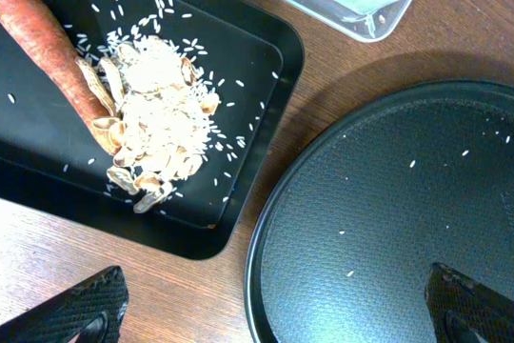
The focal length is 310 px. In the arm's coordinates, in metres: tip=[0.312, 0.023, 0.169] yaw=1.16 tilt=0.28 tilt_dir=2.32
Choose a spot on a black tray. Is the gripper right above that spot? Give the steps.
Black tray: at (33, 138)
Where the gripper would land: (256, 178)
Gap right in the image ≈ -0.174 m
Gap up in the image ≈ 0.028 m
Image right, in the arm's axes = (cos(yaw), sin(yaw)) = (cos(1.16), sin(1.16)) = (0.399, 0.917)
Image up, in the arm's axes = (-sin(yaw), cos(yaw)) = (-0.917, 0.399)
Move = gap right × image right + gap up × image up = -0.174 × (0.399, 0.917) + 0.028 × (-0.917, 0.399) = (-0.095, -0.148) m
New position = tip + move = (0.312, 0.023) + (-0.095, -0.148) = (0.217, -0.125) m
Length of the move = √((-0.095)² + (-0.148)²) = 0.176 m
Lined up (within 0.02 m)? 0.176 ≥ 0.02, so no
